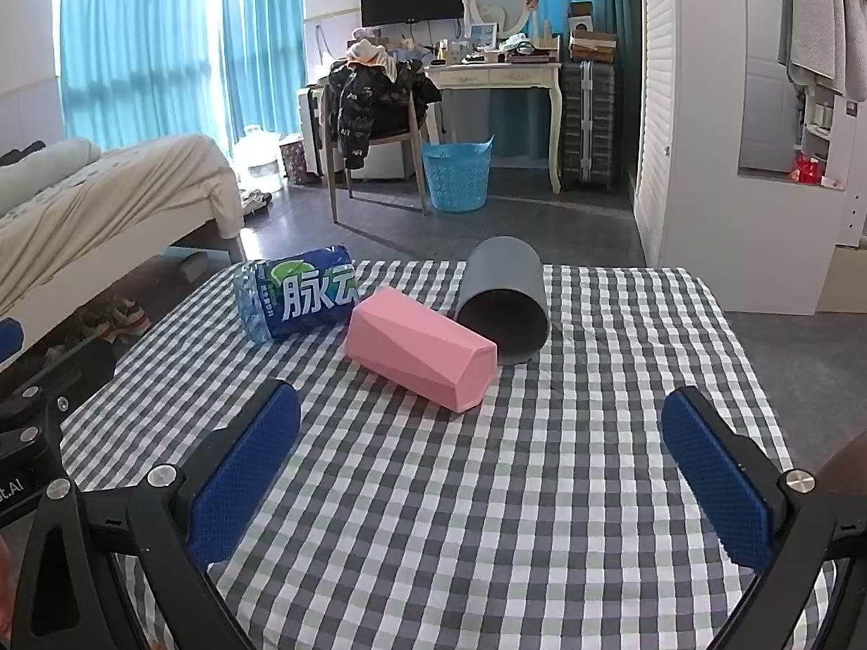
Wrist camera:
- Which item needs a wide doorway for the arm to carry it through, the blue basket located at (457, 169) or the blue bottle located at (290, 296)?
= the blue basket
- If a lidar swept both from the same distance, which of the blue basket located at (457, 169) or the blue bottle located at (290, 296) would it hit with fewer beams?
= the blue bottle
